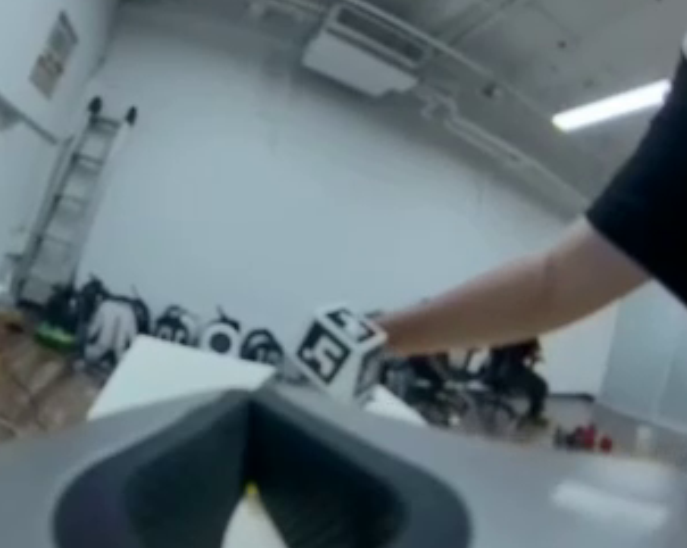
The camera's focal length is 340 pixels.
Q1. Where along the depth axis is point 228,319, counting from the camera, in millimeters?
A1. 2740 mm

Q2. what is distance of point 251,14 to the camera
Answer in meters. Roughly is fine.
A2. 2.56 m

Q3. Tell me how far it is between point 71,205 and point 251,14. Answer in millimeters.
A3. 2412 mm

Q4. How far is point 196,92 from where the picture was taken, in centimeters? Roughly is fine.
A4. 255 cm

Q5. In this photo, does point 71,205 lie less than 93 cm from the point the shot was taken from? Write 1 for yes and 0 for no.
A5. 0

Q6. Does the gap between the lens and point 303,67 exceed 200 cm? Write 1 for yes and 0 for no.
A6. 1

